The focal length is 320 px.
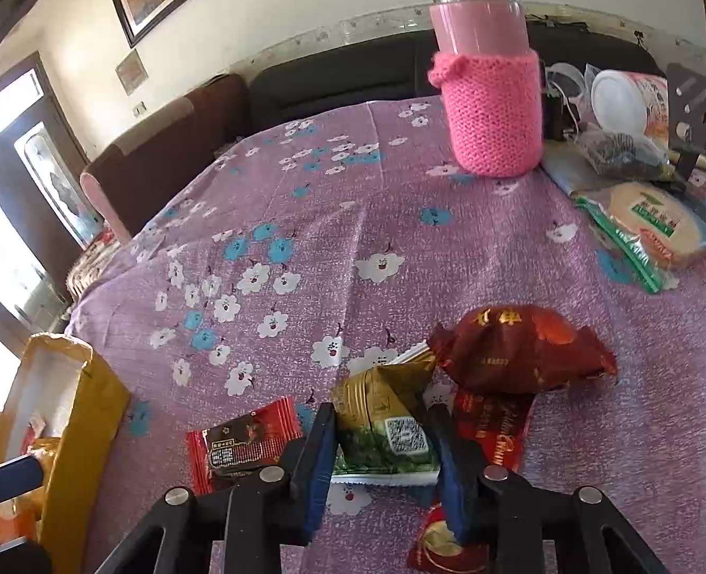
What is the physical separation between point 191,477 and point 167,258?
0.637 feet

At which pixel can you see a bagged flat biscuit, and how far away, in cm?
(651,225), 13.3 cm

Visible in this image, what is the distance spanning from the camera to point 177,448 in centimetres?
14.6

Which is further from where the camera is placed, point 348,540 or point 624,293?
point 624,293

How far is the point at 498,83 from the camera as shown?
0.565 feet

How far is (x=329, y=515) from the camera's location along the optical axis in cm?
10.5

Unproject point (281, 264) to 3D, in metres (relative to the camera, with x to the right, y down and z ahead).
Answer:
(-0.047, -0.015, 0.211)

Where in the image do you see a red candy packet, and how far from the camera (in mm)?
(244, 443), 124 mm

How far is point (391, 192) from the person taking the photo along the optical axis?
23.9 centimetres

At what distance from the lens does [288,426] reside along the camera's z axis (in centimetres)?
12.9

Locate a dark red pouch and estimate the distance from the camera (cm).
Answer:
(517, 356), 9.7 cm

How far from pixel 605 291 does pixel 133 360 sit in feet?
1.040

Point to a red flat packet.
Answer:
(483, 435)

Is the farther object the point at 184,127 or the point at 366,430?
the point at 184,127

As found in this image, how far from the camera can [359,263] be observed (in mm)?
190

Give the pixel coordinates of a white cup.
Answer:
[630, 98]

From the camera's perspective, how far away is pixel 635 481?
0.071 meters

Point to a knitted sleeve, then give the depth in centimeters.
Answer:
[490, 92], 18.0 centimeters

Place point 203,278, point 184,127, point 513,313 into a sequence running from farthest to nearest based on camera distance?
point 184,127 → point 203,278 → point 513,313

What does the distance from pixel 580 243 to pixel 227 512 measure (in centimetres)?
20.4

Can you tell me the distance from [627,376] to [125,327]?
357 millimetres

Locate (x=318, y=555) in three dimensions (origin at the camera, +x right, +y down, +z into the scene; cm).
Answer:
(-1.6, 10.3, 9.3)

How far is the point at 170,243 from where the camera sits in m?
0.319
